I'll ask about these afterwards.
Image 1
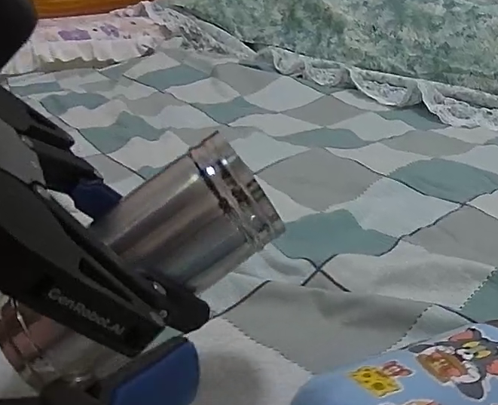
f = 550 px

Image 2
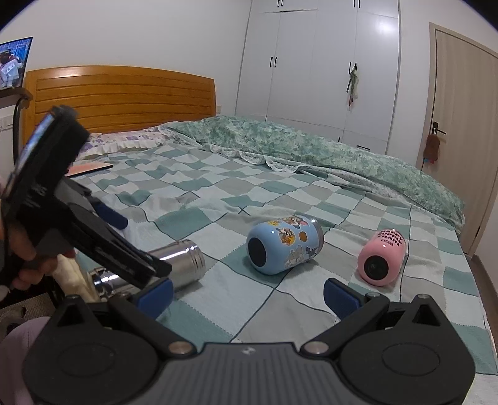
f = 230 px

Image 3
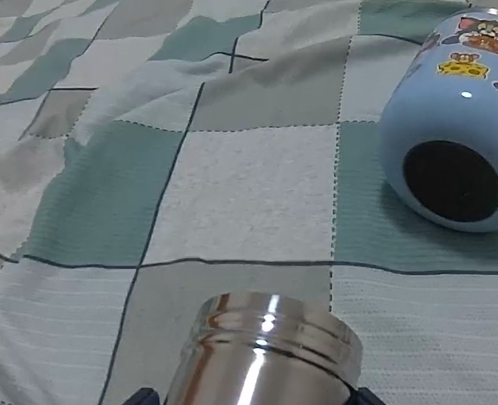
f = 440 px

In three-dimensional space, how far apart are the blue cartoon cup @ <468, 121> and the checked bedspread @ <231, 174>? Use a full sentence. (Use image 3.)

The straight-line distance between the blue cartoon cup @ <468, 121> and the checked bedspread @ <231, 174> is 13.9 centimetres.

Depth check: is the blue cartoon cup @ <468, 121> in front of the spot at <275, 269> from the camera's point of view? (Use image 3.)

Yes

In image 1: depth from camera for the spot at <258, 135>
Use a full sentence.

From the lens, the spot at <258, 135> is about 74.0 centimetres away.

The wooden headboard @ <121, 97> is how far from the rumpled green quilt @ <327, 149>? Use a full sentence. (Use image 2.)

A straight line from the rumpled green quilt @ <327, 149> to the wooden headboard @ <121, 97> would be 146.9 centimetres long.

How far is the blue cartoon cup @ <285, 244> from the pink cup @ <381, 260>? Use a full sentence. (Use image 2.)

As the crow flies, the blue cartoon cup @ <285, 244> to the pink cup @ <381, 260> is 17.3 centimetres.

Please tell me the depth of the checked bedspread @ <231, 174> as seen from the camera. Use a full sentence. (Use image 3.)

The checked bedspread @ <231, 174> has a depth from the camera of 25.8 centimetres.

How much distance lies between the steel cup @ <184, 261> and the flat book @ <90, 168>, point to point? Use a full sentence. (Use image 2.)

Measured in 3D, the distance from the steel cup @ <184, 261> to the flat book @ <90, 168> is 80.3 centimetres.

